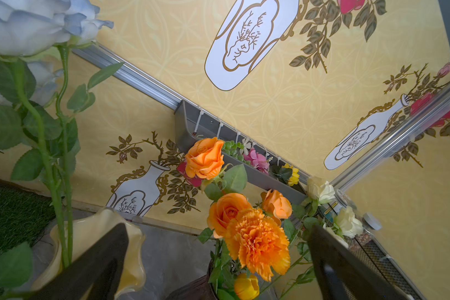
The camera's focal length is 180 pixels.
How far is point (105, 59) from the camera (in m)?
0.348
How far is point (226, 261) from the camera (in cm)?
30.2
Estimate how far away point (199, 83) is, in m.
0.436
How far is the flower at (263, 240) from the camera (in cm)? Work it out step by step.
True size ≈ 6.3 cm
Opposite edges: (241, 265), (277, 225)
Size in the image = √((277 − 241)² + (265 − 225)²) = 54 px
Depth = focal length × true size ÷ size in the image = 180 × 6.3 ÷ 54 = 21.0 cm
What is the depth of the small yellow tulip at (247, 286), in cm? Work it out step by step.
True size ≈ 3.9 cm
Opposite edges: (234, 286), (258, 286)
Size in the image = 258 − 234 = 24 px
Depth = focal length × true size ÷ size in the image = 180 × 3.9 ÷ 24 = 29.2 cm
